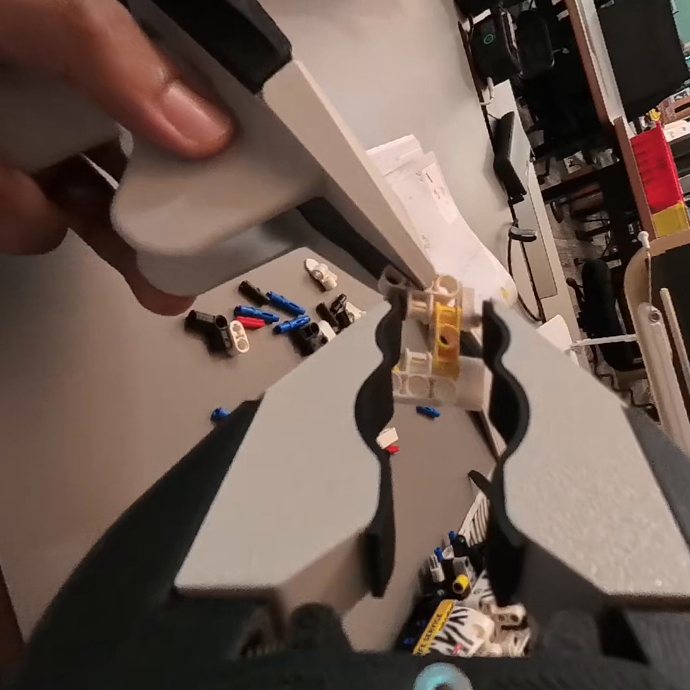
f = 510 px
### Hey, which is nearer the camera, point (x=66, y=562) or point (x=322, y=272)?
point (x=66, y=562)

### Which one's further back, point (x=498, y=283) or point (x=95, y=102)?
point (x=498, y=283)

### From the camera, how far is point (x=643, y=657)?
0.05 meters

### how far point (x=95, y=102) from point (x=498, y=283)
0.38 meters

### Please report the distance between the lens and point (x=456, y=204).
0.50 meters

